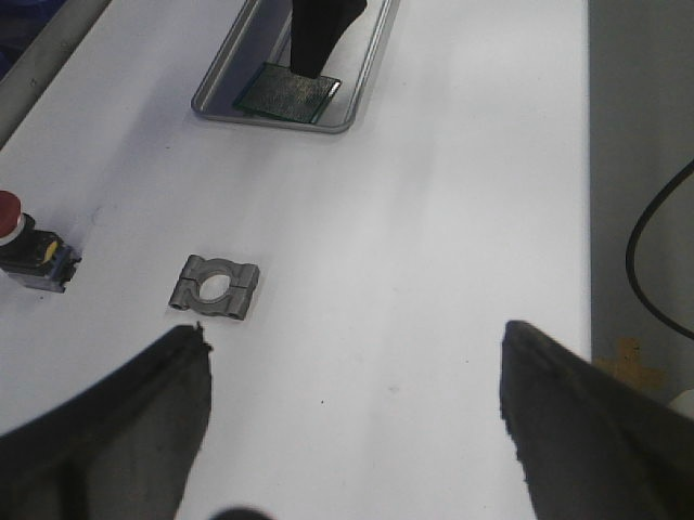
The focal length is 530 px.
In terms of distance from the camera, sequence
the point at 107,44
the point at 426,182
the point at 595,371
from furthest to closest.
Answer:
1. the point at 107,44
2. the point at 426,182
3. the point at 595,371

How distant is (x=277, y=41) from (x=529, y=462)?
1.578 ft

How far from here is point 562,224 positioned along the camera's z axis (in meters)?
0.37

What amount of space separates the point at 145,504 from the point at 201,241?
1.057ft

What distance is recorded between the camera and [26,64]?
19.18 inches

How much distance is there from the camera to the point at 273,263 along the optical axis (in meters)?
0.38

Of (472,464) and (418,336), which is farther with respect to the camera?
(418,336)

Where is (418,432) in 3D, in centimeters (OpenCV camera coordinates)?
(4.0, 11.3, 30.6)

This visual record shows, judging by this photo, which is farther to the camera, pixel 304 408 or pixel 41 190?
pixel 41 190

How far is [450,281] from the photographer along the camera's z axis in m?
0.35

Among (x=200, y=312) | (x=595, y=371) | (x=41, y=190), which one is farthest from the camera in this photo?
(x=41, y=190)

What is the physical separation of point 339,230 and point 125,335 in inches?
6.41

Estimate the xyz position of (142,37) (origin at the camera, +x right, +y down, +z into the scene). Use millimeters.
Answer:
(-206, -200, 539)

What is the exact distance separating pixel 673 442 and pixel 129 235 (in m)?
0.40

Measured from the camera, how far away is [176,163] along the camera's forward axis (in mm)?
441

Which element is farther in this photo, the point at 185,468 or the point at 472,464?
the point at 472,464

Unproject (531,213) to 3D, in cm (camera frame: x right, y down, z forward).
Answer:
(13.0, -1.6, 37.6)

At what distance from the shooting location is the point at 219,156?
0.44 m

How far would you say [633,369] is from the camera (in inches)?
38.39

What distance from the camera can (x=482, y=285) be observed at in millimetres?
351

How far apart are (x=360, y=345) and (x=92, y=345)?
0.18 m

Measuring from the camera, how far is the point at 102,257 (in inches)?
15.61

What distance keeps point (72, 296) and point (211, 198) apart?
12.0 cm
